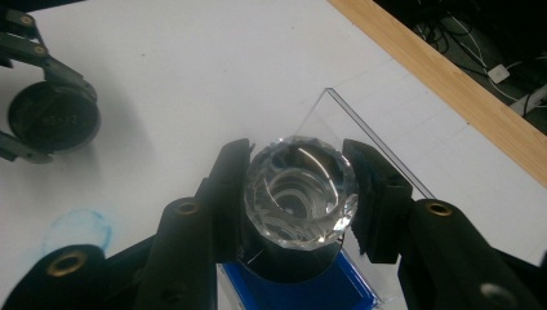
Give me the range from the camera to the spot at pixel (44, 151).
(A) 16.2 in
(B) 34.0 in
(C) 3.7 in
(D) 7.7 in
D
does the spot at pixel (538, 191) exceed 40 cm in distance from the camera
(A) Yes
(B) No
B
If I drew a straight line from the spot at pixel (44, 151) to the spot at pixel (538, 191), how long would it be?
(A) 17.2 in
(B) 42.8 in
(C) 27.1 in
A
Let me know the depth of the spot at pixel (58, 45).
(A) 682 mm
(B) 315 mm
B
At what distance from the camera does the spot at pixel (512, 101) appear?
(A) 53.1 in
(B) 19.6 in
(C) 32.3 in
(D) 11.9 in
A
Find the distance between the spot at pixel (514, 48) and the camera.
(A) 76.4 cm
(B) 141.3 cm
B
